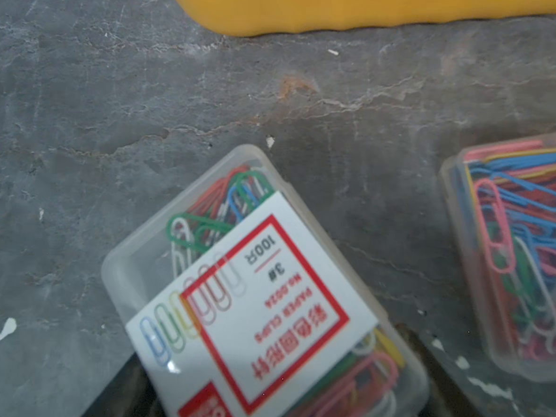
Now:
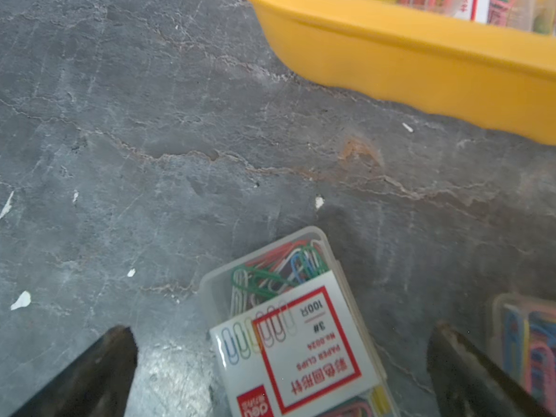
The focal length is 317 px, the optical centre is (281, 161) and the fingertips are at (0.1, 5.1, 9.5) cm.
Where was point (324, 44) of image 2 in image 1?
out of view
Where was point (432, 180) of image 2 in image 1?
[366, 89]
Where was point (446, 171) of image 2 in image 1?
[375, 77]
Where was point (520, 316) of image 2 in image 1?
[461, 165]
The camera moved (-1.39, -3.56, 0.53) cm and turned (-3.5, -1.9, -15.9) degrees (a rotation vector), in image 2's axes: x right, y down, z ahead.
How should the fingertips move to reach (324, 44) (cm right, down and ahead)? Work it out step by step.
In image 1: out of view, so can't triangulate
Depth by eye ≈ 11.0 cm
Right of the camera ≈ 1.5 cm
Down from the camera ≈ -3.8 cm
From the fingertips = (right, down, depth) - fingertips = (1.5, -3.8, 11.0) - (0.1, 5.1, 9.5) = (1.4, -8.9, 1.5) cm
If I closed now, would that point be between the fingertips? no
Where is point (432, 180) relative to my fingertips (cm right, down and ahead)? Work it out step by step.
In image 1: (366, 89)
Lens distortion: small
With the camera's turn undone = (366, 89) rotated by (3.5, 1.9, 15.9) degrees = (398, 96)
Disparity in y = 96 - 180 = -84 px
Pixels from centre = 96 - 161 = -65 px
Depth = (focal length · move down - pixels from centre · move ahead) / disparity = (317 · (-3.56) - (-65) · 0.53) / (-84) = (-1128.52 - (-34.45)) / (-84) = -1094.07 / (-84) = 13.0 cm
Right of the camera = (x - centre x) · depth / focal length = (432 - 281) · 13.0 / 317 = 6.2 cm
Down from the camera = (y - centre y) · depth / focal length = (180 - 161) · 13.0 / 317 = 0.8 cm
From the fingertips = (right, down, depth) - fingertips = (6.2, 0.8, 13.0) - (0.1, 5.1, 9.5) = (6.1, -4.3, 3.5) cm
If I closed now, would that point be between the fingertips? no
